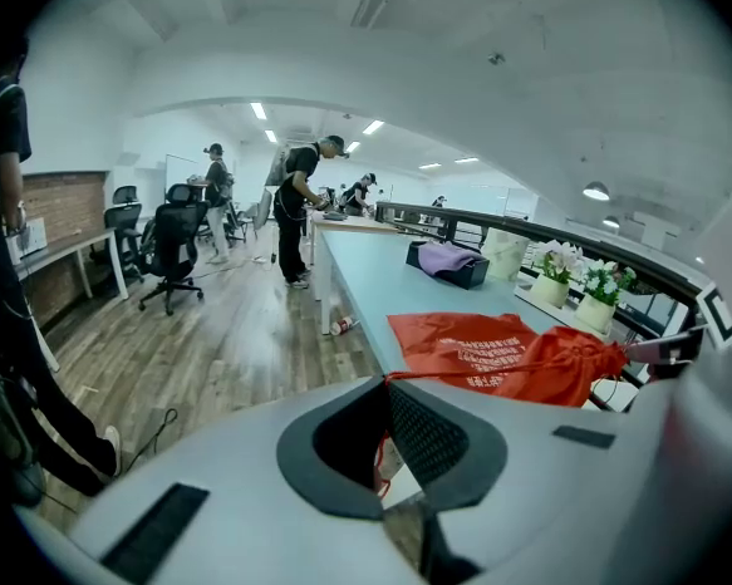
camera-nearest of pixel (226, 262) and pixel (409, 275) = Pixel (409, 275).
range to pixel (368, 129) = 3.5 m.
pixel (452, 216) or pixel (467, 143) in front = Pixel (452, 216).
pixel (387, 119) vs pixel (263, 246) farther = Pixel (263, 246).
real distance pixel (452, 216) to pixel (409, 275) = 1.0 m.
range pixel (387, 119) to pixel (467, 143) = 1.3 m.
